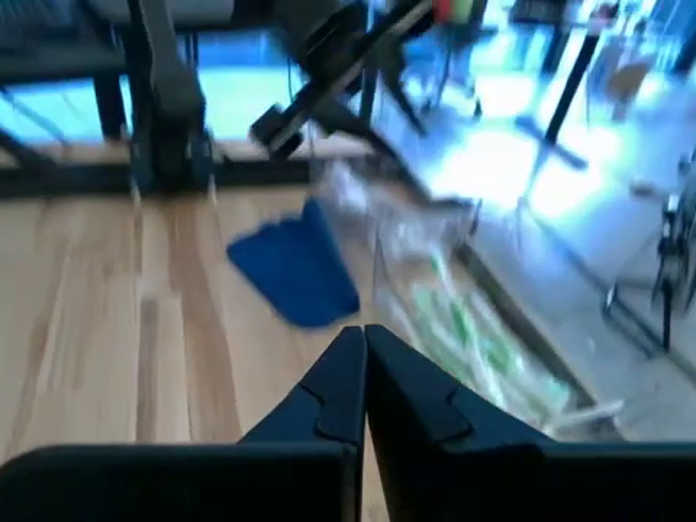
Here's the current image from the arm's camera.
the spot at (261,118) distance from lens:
0.37 m
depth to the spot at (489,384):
0.47 m
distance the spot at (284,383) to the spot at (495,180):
2.60 m
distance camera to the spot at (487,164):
2.97 m
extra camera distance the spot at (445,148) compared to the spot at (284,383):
2.62 m
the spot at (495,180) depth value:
2.82 m
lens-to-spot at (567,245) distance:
2.37 m
